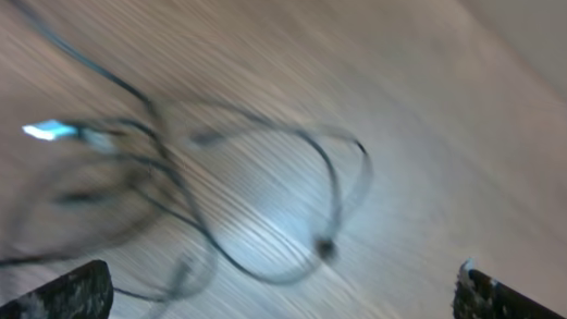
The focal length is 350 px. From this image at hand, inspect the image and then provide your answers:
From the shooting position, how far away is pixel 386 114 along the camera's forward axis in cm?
42.7

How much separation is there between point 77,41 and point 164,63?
8.9 cm

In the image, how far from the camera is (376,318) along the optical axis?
1.326ft

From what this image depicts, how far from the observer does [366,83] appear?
0.426m

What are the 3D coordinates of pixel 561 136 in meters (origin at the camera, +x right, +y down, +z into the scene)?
(0.382, -0.031, 0.476)

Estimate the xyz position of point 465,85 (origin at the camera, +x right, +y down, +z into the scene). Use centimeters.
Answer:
(23.6, -9.6, 45.3)

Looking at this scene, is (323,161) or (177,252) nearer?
(177,252)

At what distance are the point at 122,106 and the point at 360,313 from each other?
34.7 cm

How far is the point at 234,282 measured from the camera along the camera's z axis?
1.239ft

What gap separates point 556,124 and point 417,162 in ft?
0.732

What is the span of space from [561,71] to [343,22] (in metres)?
0.316

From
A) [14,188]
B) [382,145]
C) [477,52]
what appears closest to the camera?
[14,188]

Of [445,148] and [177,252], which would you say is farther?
[445,148]

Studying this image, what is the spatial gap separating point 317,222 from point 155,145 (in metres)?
0.195

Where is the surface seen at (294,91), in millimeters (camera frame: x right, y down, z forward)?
(13, -78, 407)

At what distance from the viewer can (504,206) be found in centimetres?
44.9

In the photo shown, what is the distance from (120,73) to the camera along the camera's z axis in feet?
1.222

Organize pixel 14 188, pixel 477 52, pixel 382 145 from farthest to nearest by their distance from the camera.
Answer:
pixel 477 52 > pixel 382 145 > pixel 14 188

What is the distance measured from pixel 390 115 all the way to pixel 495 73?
0.169 metres

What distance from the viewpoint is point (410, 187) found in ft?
1.396

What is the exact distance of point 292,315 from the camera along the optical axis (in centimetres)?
38.6

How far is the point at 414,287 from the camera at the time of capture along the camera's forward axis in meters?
0.416

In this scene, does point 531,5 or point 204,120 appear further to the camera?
point 531,5
